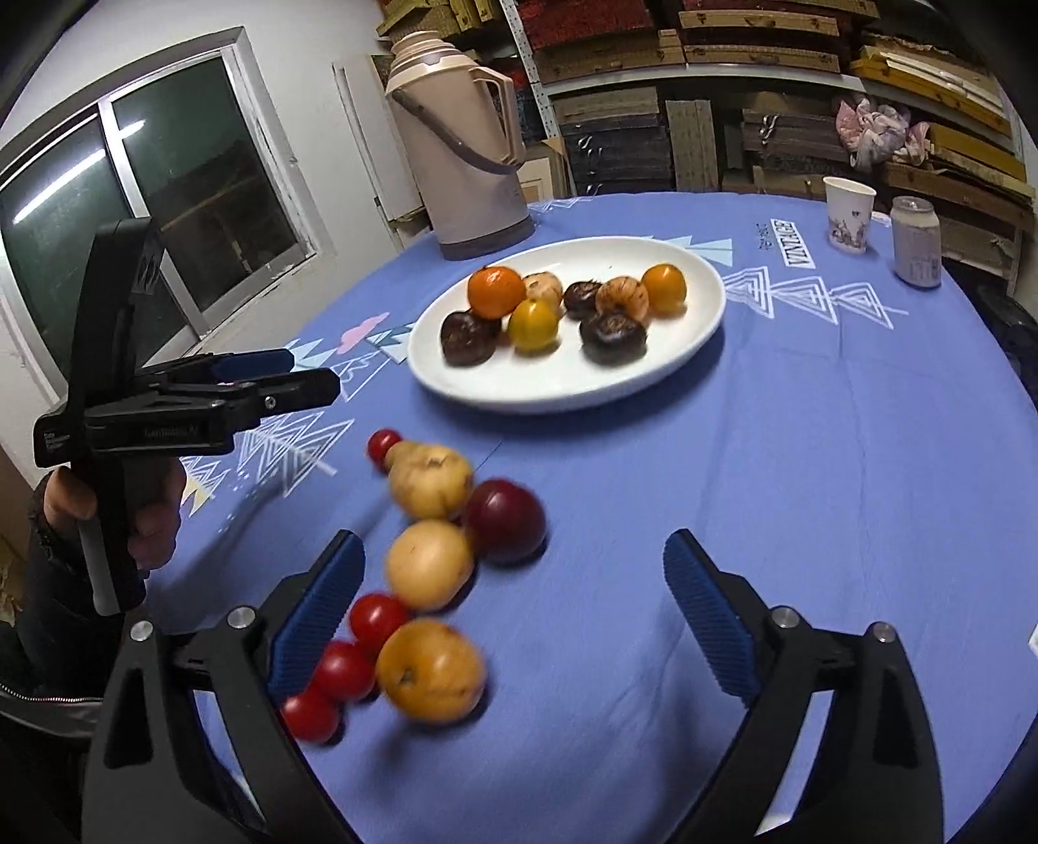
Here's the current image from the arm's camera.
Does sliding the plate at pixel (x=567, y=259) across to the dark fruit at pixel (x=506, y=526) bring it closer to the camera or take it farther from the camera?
closer
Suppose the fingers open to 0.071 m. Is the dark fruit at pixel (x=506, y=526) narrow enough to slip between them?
yes
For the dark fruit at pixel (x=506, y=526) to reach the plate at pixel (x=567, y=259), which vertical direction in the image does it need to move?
up
